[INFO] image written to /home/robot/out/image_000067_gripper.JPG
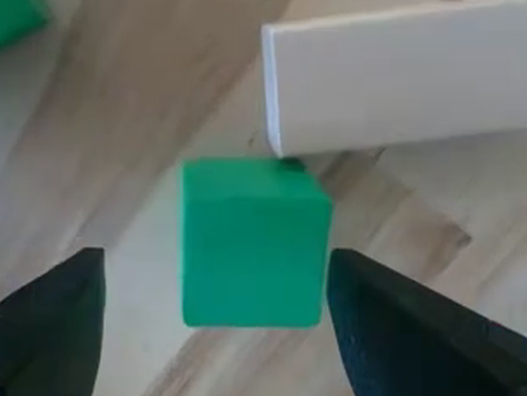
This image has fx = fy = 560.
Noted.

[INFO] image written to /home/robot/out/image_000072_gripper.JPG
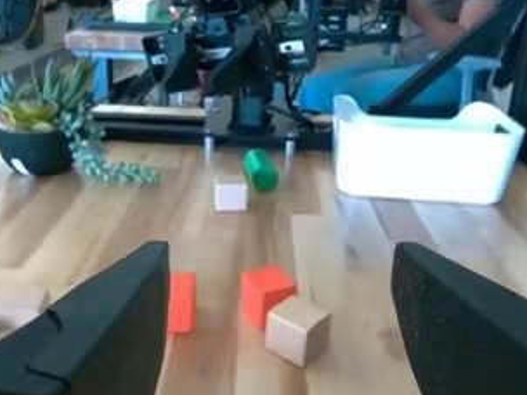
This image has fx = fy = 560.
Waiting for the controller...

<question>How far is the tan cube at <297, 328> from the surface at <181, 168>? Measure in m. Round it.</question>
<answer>0.36</answer>
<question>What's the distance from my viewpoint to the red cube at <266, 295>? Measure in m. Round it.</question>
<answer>0.39</answer>
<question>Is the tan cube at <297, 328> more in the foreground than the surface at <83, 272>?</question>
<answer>Yes.</answer>
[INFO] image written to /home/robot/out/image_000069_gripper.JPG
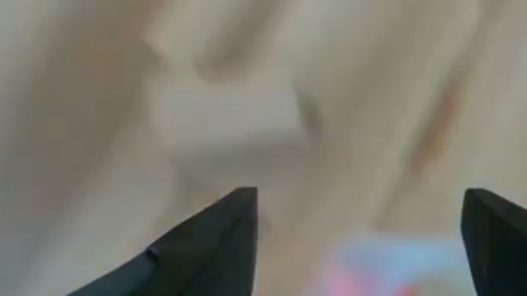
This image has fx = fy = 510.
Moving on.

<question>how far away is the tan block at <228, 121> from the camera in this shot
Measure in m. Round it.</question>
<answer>0.23</answer>
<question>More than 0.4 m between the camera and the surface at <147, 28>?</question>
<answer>No.</answer>
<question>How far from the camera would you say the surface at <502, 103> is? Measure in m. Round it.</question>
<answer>0.26</answer>
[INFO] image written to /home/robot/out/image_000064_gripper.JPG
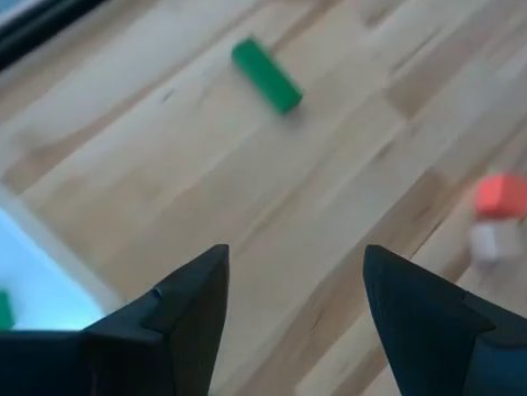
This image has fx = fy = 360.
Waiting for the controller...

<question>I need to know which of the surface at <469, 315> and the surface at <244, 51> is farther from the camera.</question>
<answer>surface at <244, 51></answer>
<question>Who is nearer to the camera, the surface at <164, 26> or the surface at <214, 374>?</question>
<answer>surface at <214, 374></answer>
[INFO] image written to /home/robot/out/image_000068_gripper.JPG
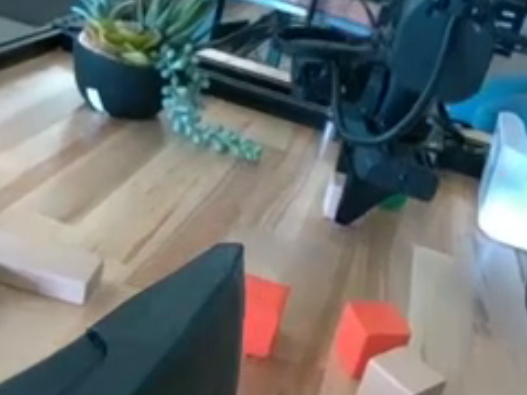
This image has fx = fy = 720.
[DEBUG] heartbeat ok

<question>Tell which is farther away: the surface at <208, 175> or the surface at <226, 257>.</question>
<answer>surface at <208, 175></answer>
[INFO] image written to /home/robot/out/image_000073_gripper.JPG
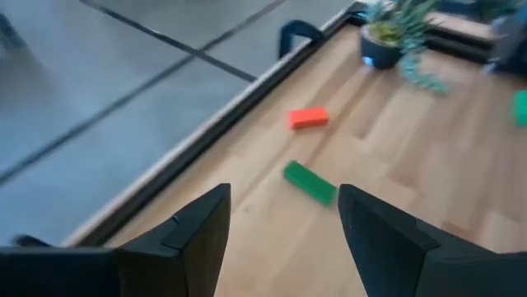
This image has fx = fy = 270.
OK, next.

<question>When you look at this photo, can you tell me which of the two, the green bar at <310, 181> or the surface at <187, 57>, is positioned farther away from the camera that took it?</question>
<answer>surface at <187, 57></answer>
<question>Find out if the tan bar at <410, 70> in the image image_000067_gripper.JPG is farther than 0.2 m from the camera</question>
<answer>No.</answer>
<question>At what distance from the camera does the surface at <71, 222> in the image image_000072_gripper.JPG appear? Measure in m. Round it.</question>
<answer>0.53</answer>
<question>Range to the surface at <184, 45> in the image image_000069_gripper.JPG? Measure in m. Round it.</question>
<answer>0.23</answer>
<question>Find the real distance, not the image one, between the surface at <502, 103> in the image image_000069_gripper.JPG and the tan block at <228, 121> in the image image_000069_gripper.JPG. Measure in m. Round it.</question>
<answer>0.15</answer>
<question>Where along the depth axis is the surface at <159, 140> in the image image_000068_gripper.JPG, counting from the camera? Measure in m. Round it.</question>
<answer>0.64</answer>
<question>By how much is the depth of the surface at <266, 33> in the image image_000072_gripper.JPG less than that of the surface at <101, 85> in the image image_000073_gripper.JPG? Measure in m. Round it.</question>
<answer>1.36</answer>
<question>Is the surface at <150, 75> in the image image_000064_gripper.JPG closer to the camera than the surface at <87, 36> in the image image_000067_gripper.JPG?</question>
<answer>No.</answer>
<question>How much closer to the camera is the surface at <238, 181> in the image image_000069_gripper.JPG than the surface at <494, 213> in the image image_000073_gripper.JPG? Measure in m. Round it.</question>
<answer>0.11</answer>
